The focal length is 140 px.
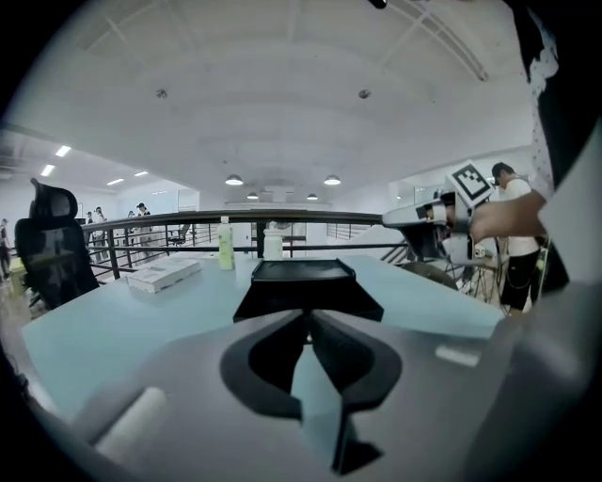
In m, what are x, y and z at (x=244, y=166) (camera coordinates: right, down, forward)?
(-2.132, -2.658, 4.522)

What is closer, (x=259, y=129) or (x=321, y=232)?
(x=259, y=129)

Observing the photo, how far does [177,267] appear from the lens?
424 mm

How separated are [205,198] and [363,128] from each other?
5673mm

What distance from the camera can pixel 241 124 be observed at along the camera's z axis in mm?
2796

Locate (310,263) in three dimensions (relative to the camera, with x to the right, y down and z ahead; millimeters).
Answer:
(23, 71, 434)

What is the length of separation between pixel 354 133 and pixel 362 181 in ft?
5.98

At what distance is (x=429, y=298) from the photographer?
1.037ft

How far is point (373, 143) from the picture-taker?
3.54m

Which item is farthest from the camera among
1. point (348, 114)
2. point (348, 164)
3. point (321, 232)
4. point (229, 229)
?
point (321, 232)

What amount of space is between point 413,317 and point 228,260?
63.1 centimetres

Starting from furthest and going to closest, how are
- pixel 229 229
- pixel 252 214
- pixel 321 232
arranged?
pixel 321 232
pixel 252 214
pixel 229 229

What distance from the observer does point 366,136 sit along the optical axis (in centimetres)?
332.6

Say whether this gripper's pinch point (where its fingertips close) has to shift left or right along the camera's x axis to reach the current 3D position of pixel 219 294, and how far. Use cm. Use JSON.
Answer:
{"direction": "left", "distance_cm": 24.5}

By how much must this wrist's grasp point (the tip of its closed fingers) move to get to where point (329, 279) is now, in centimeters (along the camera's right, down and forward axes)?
(5.2, 3.7, 20.7)

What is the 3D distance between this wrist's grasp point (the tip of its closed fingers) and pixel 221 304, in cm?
30.8

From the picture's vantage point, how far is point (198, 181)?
3.77 meters

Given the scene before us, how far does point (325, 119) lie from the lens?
279.1cm

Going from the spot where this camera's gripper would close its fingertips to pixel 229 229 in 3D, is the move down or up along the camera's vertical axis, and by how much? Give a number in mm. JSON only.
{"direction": "up", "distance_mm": 97}

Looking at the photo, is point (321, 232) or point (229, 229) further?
point (321, 232)

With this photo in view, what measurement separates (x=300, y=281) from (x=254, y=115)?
3.93m

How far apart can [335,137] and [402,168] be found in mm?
2041

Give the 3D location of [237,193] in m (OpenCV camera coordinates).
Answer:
(-2.995, -2.122, 5.909)

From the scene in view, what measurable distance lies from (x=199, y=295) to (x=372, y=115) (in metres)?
4.24

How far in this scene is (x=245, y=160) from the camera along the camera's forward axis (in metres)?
4.26

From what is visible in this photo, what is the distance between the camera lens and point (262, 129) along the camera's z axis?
3.09 meters
